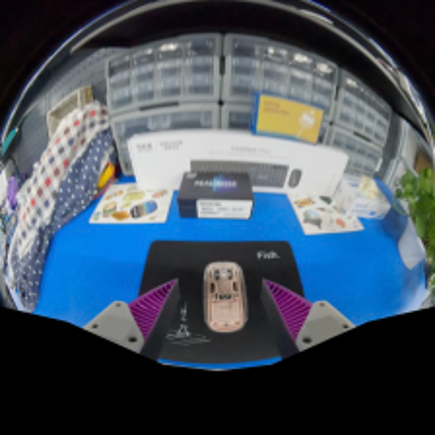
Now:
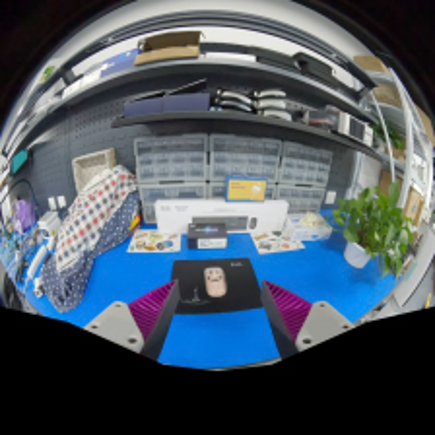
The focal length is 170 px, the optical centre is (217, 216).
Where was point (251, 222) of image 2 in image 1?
[292, 176]
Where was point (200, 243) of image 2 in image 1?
[203, 208]
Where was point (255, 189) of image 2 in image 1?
[305, 120]
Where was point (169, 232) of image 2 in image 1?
[155, 187]
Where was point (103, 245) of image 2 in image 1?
[61, 215]
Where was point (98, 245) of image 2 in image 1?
[54, 216]
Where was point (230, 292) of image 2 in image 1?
[251, 321]
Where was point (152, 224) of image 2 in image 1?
[131, 175]
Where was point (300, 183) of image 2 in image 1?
[358, 132]
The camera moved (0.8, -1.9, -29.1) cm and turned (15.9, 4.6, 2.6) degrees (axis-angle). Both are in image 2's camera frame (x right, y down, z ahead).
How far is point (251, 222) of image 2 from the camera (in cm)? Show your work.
Match in image 1: (292, 176)
Lens distortion: too large to triangulate
Estimated depth ≈ 69.5 cm
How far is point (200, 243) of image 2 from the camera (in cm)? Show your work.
Match in image 1: (203, 208)
Lens distortion: small
Without the rotation = (203, 208) rotated by (-15.9, -4.6, -2.6) degrees = (189, 257)
Disparity in y = 257 − 243 = 14 px
Pixels from centre = 257 − 216 = 41 px
Depth = (focal length × move down − pixels from centre × move ahead) ÷ disparity = (170 × (-1.9) − 41 × (-29.1)) ÷ 14 = (-323 − (-1193.1)) ÷ 14 = 870.1 ÷ 14 = 62.1 cm
